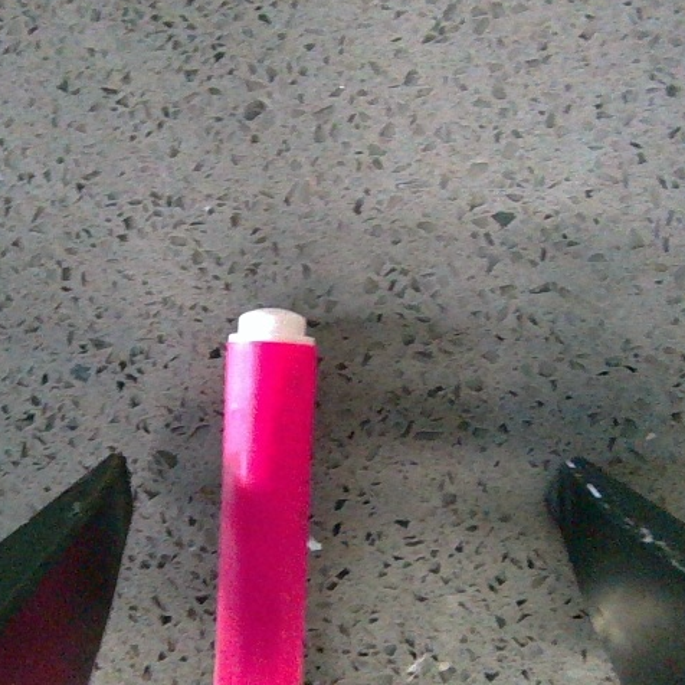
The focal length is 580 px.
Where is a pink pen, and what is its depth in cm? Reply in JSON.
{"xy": [265, 497], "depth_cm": 9.4}
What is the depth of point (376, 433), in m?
0.105
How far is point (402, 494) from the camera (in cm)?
10.4
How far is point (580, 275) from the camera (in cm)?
10.3
